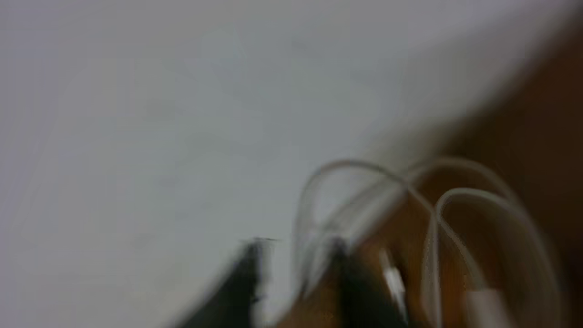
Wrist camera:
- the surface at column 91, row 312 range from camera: 22 centimetres
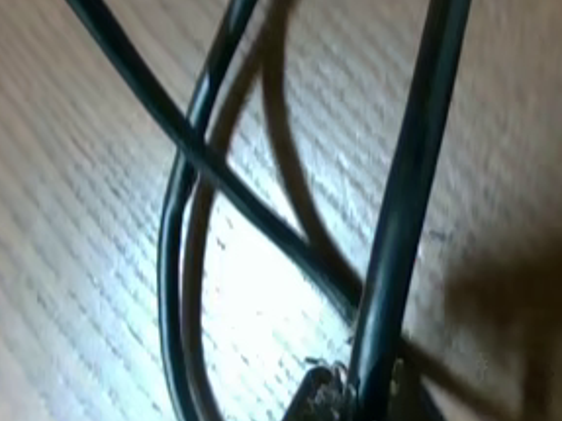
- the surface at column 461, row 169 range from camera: 11 centimetres
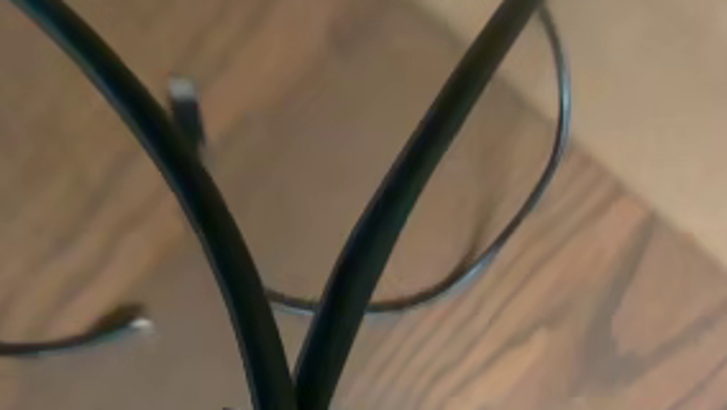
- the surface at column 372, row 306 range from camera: 44 centimetres
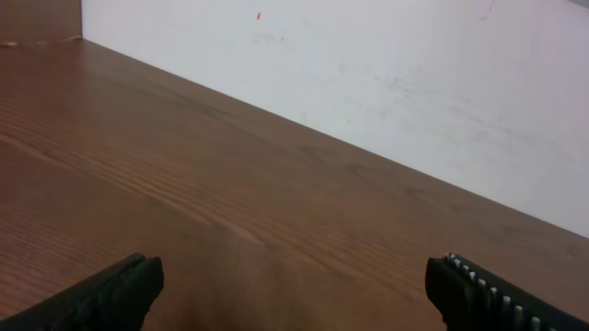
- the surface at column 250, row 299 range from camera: 27 centimetres
